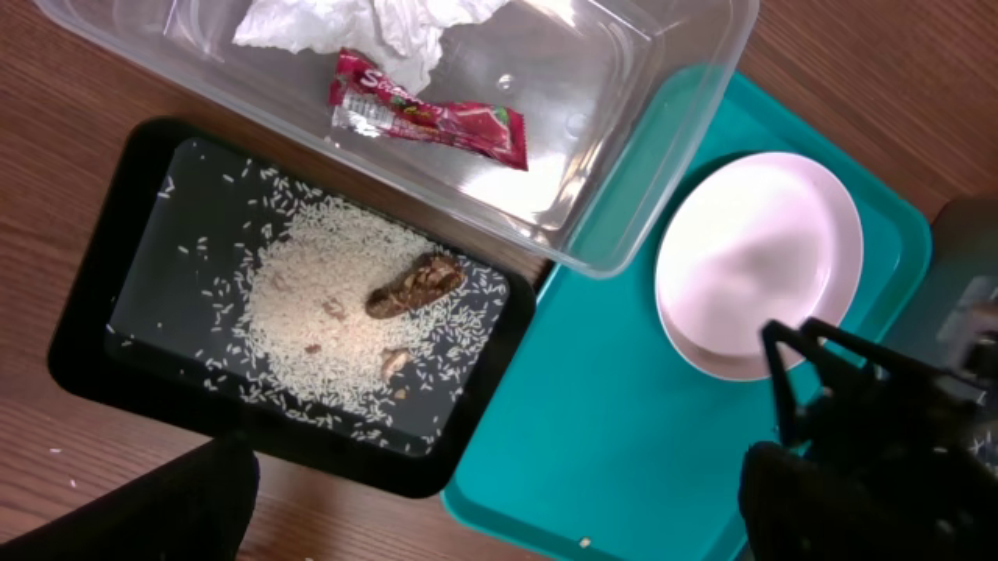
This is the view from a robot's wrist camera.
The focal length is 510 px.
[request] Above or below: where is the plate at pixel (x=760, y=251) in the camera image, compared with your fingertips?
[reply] In the camera image, the plate at pixel (x=760, y=251) is above the fingertips.
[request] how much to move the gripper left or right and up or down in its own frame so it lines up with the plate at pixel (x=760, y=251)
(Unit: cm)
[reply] The alignment correction needed for the plate at pixel (x=760, y=251) in the end effector's frame is 21.4 centimeters to the right and 8.8 centimeters down.
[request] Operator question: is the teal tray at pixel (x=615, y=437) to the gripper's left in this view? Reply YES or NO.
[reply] NO
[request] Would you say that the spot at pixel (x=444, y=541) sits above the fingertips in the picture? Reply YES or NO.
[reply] NO.
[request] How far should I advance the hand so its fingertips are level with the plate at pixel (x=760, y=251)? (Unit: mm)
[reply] Close to 313 millimeters.
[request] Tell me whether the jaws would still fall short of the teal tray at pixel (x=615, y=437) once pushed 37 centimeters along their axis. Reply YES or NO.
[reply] NO
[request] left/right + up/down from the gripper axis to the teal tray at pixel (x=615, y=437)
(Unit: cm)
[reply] It's 9.9 centimeters to the right and 24.0 centimeters down.
